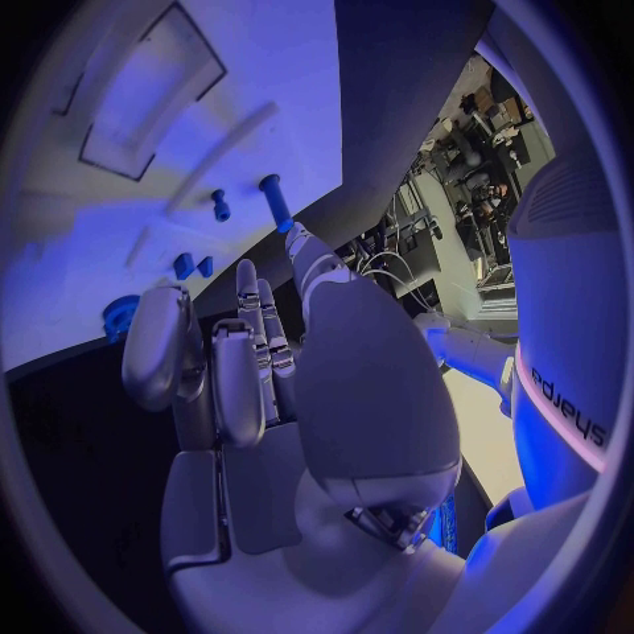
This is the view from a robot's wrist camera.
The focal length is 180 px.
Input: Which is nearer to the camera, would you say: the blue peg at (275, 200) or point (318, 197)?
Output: It looks like the blue peg at (275, 200) is nearer.
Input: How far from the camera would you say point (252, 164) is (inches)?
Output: 4.6 inches from the camera.
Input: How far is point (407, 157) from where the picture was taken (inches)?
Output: Its depth is about 9.1 inches.
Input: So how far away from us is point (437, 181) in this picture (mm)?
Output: Looks like 2241 millimeters.
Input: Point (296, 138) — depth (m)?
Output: Depth: 0.121 meters.
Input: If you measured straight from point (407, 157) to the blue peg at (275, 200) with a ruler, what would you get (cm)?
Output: About 25.5 centimeters apart.
